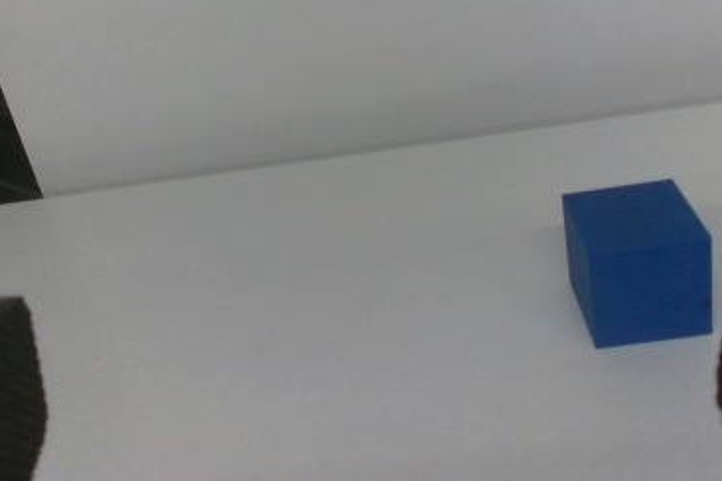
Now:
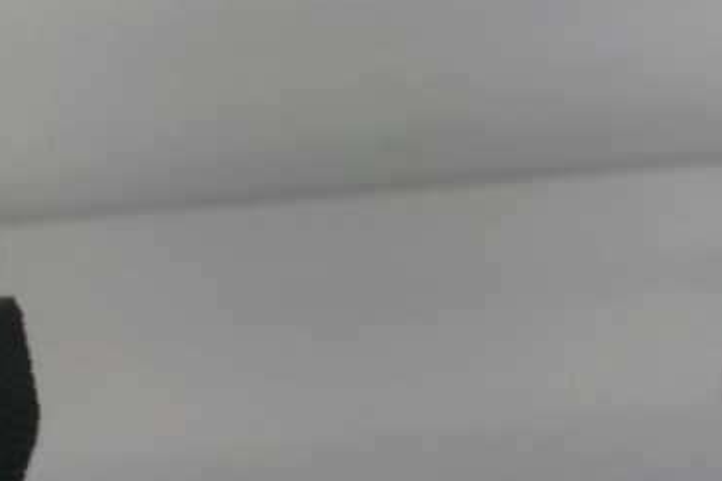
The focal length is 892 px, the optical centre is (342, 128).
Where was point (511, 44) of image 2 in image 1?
out of view
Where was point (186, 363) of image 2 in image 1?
[288, 301]
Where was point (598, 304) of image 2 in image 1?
[721, 226]
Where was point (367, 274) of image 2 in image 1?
[469, 211]
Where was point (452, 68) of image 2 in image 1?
[547, 3]
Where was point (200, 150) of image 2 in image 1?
[292, 106]
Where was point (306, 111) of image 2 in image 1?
[398, 59]
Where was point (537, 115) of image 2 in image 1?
[642, 48]
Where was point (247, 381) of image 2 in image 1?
[350, 314]
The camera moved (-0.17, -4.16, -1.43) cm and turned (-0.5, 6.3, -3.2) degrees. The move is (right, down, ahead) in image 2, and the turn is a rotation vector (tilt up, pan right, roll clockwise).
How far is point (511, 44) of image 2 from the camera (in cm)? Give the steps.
In image 1: out of view, so can't triangulate
Depth ≈ 62.3 cm
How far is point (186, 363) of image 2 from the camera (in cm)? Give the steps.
In image 1: (288, 301)
Lens distortion: small
Corrected for the turn = (288, 301) rotated by (0.5, -6.3, 3.2) degrees = (179, 289)
Shift in y = 289 − 363 = -74 px
Pixels from centre = 289 − 128 = 161 px
Depth = (focal length × move down − pixels from centre × move ahead) ÷ shift = (892 × (-4.16) − 161 × (-1.43)) ÷ (-74) = (-3710.72 − (-230.23)) ÷ (-74) = -3480.49 ÷ (-74) = 47.0 cm
